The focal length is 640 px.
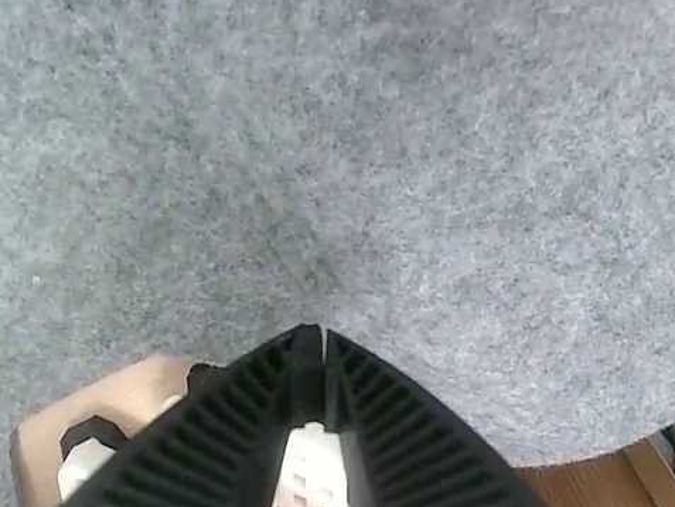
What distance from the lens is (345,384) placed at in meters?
0.117

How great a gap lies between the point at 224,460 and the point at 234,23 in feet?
0.424

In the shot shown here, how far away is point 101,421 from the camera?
0.790ft

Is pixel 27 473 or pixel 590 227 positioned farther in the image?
pixel 27 473

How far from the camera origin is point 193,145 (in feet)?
0.645

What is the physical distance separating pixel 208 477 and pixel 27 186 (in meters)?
0.146

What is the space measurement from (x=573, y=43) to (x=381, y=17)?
0.183 ft

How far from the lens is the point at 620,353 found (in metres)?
0.204

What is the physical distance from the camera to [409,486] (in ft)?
0.298

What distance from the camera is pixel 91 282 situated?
0.215 m

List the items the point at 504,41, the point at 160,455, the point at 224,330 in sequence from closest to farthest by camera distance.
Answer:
the point at 160,455 → the point at 504,41 → the point at 224,330

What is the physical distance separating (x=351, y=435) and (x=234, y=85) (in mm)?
118

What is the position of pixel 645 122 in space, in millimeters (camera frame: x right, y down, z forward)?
(92, -39, 187)

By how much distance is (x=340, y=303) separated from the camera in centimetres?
21.3

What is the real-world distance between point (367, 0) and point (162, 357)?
13.6cm

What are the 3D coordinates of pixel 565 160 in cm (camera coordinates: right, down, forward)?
(6.9, -2.8, 19.0)

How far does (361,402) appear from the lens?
111 millimetres

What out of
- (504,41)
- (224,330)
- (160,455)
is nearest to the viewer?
(160,455)

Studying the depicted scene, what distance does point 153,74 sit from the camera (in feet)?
0.622

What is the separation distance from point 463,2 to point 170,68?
0.086 metres

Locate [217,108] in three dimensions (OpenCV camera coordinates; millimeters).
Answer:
(-36, -43, 192)

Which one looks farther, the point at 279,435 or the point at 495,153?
the point at 495,153

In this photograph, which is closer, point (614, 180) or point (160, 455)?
point (160, 455)
